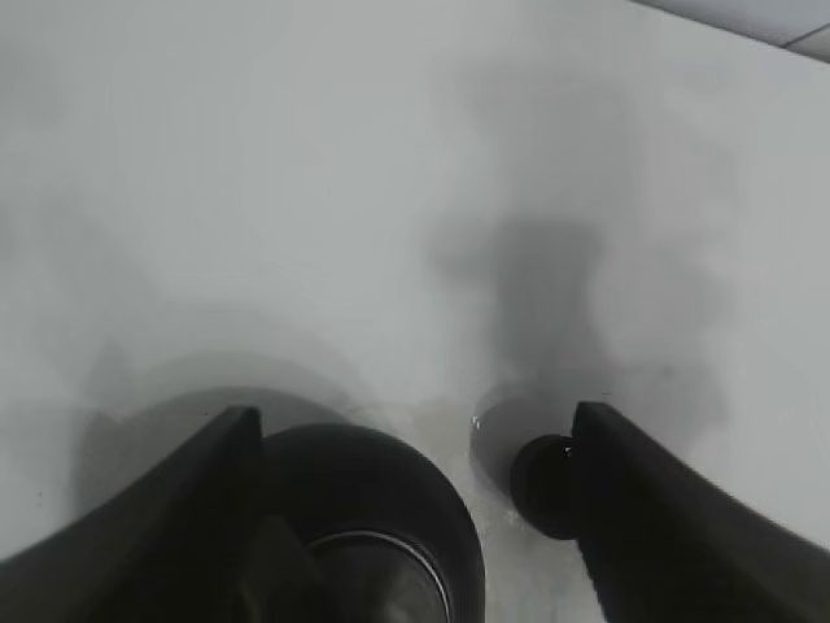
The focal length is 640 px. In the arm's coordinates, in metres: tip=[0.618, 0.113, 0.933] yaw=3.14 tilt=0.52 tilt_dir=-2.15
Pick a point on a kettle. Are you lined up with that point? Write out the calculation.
Kettle: pixel (378, 521)
Going straight down, the gripper lands at: (273, 368)
Offset right in the picture: about 0.032 m
Offset up in the picture: about -0.055 m
Picture right, in the arm's axes = (cos(yaw), sin(yaw)) = (cos(3.14), sin(3.14)) = (-1.000, 0.002)
Picture up, in the arm's axes = (-sin(yaw), cos(yaw)) = (-0.002, -1.000)
Move = offset right * picture right + offset up * picture up = 0.032 * (-1.000, 0.002) + (-0.055) * (-0.002, -1.000) = (-0.032, 0.055) m
Target = tip + move = (0.618, 0.113) + (-0.032, 0.055) = (0.586, 0.168) m
Distance to move = sqrt((-0.032)^2 + 0.055^2) = 0.064 m
Lined up (within 0.02 m)? 0.064 >= 0.02, so no
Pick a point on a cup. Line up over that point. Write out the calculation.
Cup: pixel (545, 487)
Going straight down, the gripper lands at: (273, 368)
Offset right in the picture: about 0.147 m
Offset up in the picture: about -0.065 m
Picture right, in the arm's axes = (cos(yaw), sin(yaw)) = (cos(3.14), sin(3.14)) = (-1.000, 0.002)
Picture up, in the arm's axes = (-sin(yaw), cos(yaw)) = (-0.002, -1.000)
Move = offset right * picture right + offset up * picture up = 0.147 * (-1.000, 0.002) + (-0.065) * (-0.002, -1.000) = (-0.147, 0.065) m
Target = tip + move = (0.618, 0.113) + (-0.147, 0.065) = (0.471, 0.178) m
Distance to move = sqrt((-0.147)^2 + 0.065^2) = 0.161 m
Lined up already (within 0.02 m)? 0.161 >= 0.02, so no
